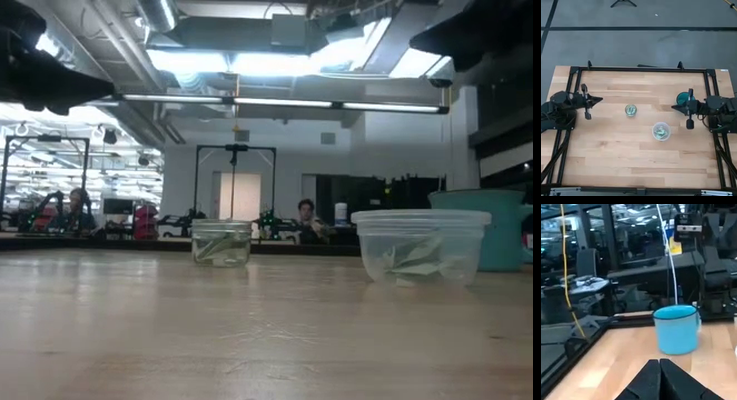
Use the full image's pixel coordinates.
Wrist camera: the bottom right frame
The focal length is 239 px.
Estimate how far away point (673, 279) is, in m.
1.057
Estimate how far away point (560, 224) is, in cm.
351.3
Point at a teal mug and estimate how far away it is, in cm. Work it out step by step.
Position in the image: (677, 328)
Endpoints: (656, 333), (699, 326)
Span in pixels = √((699 - 656)² + (333 - 326)²) = 44 px
True span ≈ 10.3 cm
Depth = focal length · true span / span in pixels = 239 · 10.3 / 44 = 55.9 cm
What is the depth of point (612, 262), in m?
1.144
